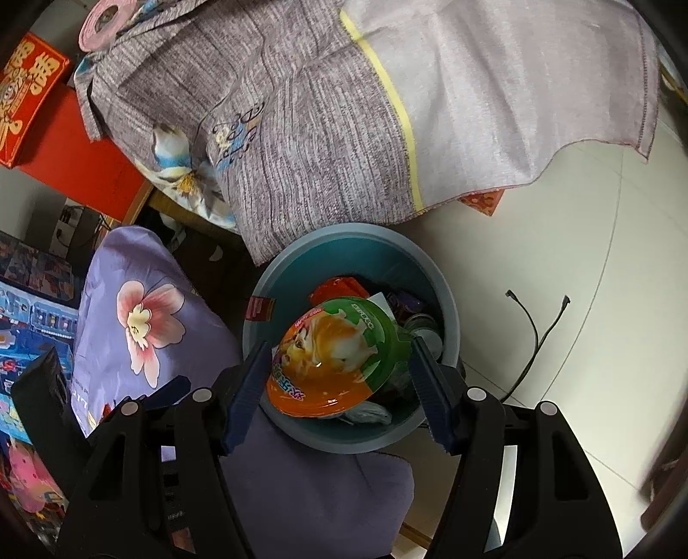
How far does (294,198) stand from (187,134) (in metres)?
0.285

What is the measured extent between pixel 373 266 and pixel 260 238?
142 millimetres

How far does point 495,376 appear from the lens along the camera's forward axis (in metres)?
0.513

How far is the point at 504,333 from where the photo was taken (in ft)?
1.748

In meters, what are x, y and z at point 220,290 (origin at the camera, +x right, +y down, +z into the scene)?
(-0.340, 0.041, 0.696)

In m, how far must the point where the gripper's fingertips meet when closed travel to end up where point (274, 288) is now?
0.203

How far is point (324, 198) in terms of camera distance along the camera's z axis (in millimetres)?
270

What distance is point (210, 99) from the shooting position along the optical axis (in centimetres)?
35.3

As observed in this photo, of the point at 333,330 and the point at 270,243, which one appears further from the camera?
the point at 270,243

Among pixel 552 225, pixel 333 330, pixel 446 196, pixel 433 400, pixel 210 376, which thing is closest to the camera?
pixel 433 400

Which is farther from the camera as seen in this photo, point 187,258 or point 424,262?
point 187,258

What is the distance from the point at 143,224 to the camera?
46.1 cm

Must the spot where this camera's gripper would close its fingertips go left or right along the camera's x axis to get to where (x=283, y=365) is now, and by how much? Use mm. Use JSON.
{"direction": "left", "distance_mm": 27}

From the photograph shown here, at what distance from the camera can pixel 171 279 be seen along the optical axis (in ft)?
1.109

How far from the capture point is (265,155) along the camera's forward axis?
286mm

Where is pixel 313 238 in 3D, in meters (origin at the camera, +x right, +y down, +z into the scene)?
(-0.029, -0.042, 0.287)

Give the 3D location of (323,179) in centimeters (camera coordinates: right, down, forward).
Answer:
(-1.8, -10.3, 26.8)

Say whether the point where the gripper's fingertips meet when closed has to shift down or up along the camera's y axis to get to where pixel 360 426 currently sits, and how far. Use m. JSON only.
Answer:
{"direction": "down", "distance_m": 0.126}

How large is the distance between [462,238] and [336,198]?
0.498 metres

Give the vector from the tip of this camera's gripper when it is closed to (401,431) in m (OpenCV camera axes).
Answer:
(0.052, 0.098, 0.066)

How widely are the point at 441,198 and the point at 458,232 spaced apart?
1.346 ft

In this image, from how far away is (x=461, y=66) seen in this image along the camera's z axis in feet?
0.671

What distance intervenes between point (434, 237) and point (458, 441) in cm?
67.4

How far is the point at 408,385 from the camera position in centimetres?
27.4

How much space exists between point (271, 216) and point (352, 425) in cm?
25.4

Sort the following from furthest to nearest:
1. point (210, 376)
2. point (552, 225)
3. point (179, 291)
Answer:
1. point (552, 225)
2. point (179, 291)
3. point (210, 376)

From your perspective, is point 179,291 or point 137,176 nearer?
point 179,291
